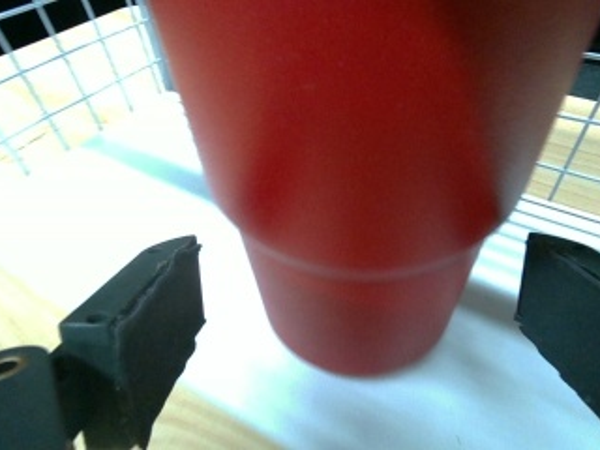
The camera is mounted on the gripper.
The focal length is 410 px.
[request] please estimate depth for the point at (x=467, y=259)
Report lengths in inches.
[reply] About 4.1 in
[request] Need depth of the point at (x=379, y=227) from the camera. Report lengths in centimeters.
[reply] About 8.2 cm
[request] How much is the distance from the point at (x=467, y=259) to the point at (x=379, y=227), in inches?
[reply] About 1.4 in
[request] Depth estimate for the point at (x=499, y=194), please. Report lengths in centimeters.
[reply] About 8.3 cm
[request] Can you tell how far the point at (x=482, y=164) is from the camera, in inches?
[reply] About 2.9 in
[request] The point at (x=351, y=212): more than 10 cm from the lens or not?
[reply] No
